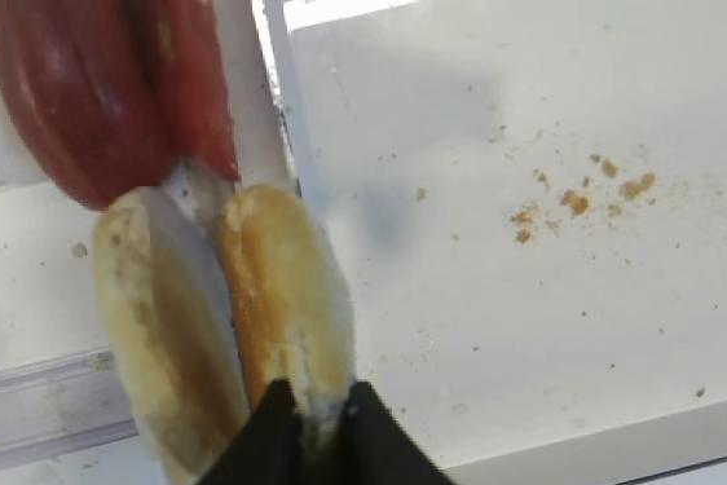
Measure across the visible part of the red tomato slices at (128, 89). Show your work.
Real size ≈ 5.5 cm
Endpoints: (8, 109), (223, 74)
Size in pixels = √((223 - 8)² + (109 - 74)²) = 218 px
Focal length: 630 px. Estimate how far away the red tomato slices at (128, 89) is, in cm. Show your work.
Distance from the camera = focal length · real size / size in pixels = 630 · 5.5 / 218 = 15.9 cm
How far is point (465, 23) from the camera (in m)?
0.221
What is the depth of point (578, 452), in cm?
25.9
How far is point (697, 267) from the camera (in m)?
0.251
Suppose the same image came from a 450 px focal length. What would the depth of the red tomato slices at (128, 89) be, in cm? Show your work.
Distance from the camera = focal length · real size / size in pixels = 450 · 5.5 / 218 = 11.4 cm
